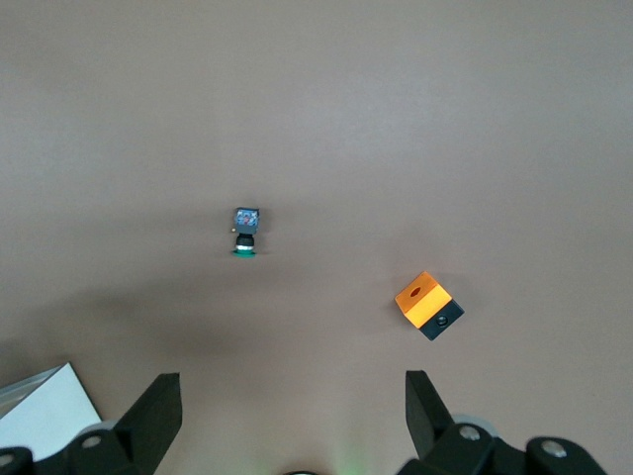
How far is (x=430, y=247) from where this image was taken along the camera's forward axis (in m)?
0.650

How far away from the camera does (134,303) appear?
2.173 ft

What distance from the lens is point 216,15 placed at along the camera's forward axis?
57.0 cm

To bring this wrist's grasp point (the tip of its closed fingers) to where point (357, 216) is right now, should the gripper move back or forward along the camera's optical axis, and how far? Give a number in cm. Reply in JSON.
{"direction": "forward", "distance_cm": 47.3}

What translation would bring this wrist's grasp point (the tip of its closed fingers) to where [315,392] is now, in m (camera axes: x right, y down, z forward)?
(0.004, 0.223, 0.540)

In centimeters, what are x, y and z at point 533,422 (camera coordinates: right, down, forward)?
(41.1, 35.0, 72.4)

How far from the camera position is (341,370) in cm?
69.5

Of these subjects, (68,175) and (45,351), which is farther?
(45,351)

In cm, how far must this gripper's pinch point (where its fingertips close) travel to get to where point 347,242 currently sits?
48.9

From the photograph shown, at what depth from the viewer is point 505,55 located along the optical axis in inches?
23.14

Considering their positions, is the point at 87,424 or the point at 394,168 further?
the point at 87,424

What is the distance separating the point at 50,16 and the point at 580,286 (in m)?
0.961

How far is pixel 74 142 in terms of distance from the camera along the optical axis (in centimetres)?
60.5

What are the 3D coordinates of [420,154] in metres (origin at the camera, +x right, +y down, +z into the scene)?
(0.165, -0.136, 0.617)

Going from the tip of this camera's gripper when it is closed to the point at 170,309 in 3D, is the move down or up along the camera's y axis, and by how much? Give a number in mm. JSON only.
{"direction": "down", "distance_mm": 63}

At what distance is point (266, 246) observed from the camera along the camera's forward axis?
645mm

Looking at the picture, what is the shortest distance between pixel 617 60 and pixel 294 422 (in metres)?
0.814

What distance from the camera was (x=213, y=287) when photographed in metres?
0.659

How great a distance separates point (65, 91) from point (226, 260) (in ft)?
1.188

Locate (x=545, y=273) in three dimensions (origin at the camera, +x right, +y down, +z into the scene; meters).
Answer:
(0.395, 0.060, 0.662)

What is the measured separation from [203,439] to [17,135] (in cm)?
61.6

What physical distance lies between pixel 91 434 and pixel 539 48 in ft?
2.355

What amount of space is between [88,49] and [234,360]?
55.6 cm

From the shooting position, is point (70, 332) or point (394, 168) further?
point (70, 332)

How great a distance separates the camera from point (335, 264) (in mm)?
654
